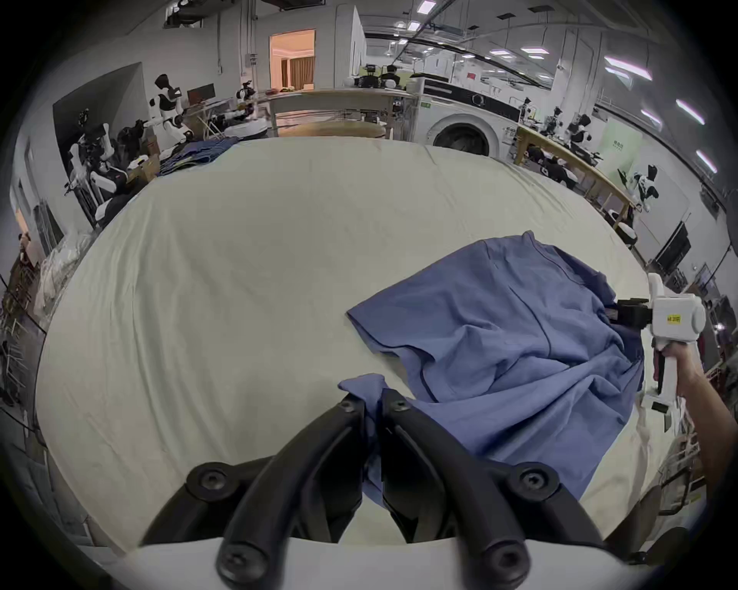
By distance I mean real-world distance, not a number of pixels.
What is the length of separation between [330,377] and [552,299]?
251 millimetres

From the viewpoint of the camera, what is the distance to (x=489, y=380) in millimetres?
147

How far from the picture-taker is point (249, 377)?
0.566 feet

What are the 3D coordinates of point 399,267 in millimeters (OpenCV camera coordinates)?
(37, -34, 264)

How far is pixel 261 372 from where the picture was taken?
177 millimetres

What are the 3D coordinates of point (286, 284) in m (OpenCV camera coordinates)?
(-0.093, -0.013, 0.236)

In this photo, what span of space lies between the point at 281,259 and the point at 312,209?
0.12 metres

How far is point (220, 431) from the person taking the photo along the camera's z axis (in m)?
0.14

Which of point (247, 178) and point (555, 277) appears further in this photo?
point (247, 178)

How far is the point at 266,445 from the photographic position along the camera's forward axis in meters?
0.14

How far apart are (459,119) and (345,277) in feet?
3.91

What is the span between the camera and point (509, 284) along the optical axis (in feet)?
0.80

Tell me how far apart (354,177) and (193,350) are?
0.41 m

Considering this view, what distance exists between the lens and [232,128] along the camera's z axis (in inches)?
86.97

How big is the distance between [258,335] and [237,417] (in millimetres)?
83

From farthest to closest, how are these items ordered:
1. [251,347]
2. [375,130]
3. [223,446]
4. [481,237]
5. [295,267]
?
[375,130], [481,237], [295,267], [251,347], [223,446]

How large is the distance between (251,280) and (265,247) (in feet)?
0.19

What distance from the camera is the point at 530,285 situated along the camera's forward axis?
238 millimetres

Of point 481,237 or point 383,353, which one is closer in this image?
point 383,353

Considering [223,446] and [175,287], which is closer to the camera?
[223,446]

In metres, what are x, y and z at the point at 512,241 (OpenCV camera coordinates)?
(0.234, -0.089, 0.304)

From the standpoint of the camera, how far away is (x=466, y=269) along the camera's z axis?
0.26 meters

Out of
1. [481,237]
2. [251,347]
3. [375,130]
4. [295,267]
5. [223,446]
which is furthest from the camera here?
[375,130]
